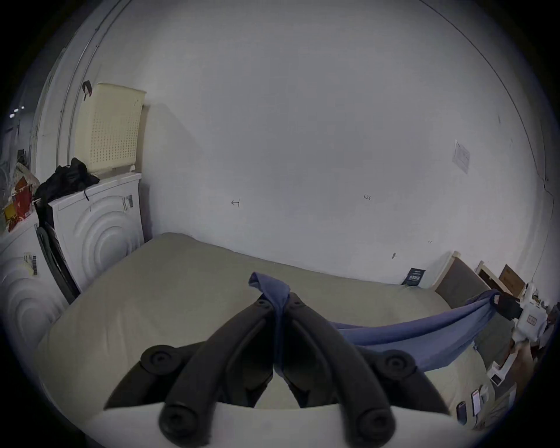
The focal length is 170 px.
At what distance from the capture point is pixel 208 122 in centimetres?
67.6

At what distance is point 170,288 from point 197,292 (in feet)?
0.37

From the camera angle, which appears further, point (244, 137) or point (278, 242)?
point (278, 242)

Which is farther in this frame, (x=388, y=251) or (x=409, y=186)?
(x=388, y=251)

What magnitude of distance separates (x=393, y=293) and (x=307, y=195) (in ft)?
2.60

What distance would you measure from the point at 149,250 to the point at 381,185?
4.004 ft

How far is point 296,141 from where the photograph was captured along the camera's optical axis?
2.264 ft

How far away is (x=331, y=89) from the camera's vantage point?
1.879ft

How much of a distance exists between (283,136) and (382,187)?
55.2cm

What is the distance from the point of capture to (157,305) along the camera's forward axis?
0.43 meters

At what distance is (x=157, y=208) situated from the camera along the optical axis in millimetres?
877

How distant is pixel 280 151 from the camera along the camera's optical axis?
2.338 ft

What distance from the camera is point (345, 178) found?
73.4cm

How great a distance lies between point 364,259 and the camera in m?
0.89

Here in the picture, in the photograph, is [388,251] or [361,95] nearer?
[361,95]

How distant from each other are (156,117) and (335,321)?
4.626ft

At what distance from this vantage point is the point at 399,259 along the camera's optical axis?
34.29 inches

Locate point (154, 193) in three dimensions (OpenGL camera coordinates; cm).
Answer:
(-80.1, 19.8, -84.0)

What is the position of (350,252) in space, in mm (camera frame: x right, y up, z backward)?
(396, -155, -873)

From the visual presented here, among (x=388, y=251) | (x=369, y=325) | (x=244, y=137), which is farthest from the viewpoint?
(x=388, y=251)

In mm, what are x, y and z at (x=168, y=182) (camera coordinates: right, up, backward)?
(-657, 248, -808)

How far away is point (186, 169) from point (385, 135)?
1041mm

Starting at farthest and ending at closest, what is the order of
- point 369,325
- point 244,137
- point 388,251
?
point 388,251
point 244,137
point 369,325
